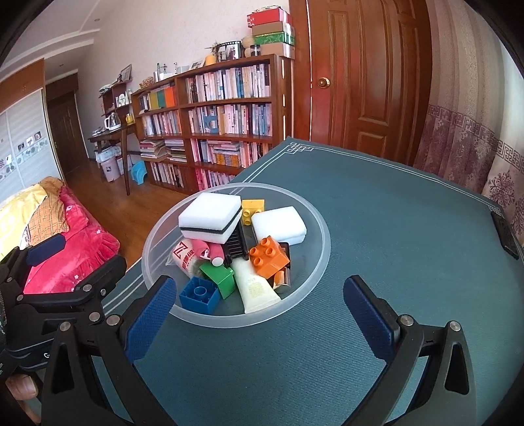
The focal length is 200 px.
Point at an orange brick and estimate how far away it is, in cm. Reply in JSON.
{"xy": [270, 257], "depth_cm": 19.5}
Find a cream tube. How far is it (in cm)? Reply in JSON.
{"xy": [255, 288], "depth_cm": 18.9}
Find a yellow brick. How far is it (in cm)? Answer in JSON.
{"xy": [252, 206], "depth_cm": 26.9}
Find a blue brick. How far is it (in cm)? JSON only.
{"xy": [198, 295], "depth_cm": 17.5}
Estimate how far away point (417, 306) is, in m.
0.160
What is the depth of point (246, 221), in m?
0.277
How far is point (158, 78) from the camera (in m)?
1.286
